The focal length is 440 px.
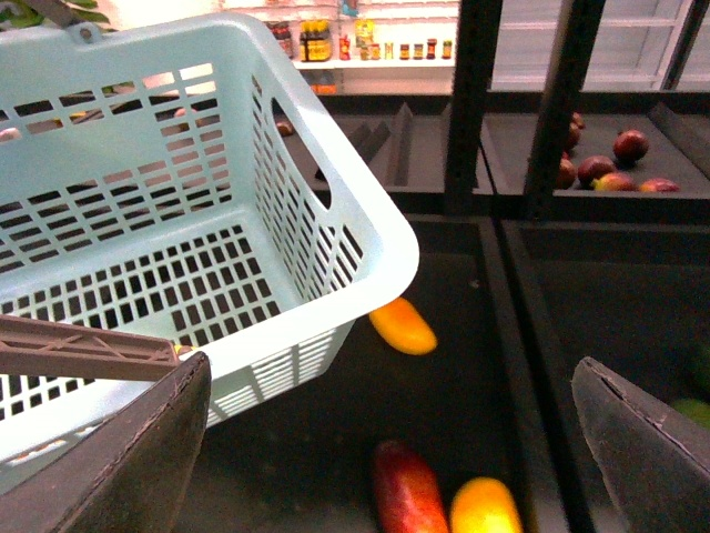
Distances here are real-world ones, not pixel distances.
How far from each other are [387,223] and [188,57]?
238 millimetres

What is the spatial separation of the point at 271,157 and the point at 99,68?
140 mm

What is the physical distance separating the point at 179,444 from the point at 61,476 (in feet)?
0.074

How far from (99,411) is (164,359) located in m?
0.033

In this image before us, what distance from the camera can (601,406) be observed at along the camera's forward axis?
0.089m

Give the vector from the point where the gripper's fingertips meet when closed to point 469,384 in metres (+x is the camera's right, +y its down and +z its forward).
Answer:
(0.143, 0.126, 0.480)

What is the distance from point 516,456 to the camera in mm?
467

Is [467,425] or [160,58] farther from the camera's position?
[467,425]

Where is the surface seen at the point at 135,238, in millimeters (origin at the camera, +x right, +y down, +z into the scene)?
(-222, -34, 446)

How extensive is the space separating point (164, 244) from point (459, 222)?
0.507 m

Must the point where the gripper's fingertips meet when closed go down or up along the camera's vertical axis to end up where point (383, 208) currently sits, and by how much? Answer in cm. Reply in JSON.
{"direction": "up", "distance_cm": 5.7}

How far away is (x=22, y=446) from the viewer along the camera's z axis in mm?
165

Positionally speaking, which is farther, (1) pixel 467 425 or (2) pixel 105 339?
(1) pixel 467 425

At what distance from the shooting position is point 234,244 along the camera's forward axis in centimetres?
46.2

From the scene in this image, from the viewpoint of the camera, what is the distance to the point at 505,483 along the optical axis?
46.9cm

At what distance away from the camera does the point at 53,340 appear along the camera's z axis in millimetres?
151

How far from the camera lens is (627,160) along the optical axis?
1.087 metres

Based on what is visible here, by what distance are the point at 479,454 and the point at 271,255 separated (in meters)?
0.322

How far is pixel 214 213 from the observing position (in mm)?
468

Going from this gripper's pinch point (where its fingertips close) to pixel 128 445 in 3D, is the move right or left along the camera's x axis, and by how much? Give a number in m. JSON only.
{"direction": "left", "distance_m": 0.044}

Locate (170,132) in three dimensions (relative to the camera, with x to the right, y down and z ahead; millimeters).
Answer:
(-181, -136, 429)

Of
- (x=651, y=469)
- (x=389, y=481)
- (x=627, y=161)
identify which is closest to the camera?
(x=651, y=469)

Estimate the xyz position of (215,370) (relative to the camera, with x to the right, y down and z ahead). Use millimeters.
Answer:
(-59, 42, 188)

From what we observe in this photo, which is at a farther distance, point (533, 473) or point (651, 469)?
point (533, 473)

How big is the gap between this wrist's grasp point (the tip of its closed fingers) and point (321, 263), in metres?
0.247

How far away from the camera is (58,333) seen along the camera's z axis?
0.153 m

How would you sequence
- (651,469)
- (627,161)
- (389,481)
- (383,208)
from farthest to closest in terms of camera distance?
(627,161) → (389,481) → (383,208) → (651,469)
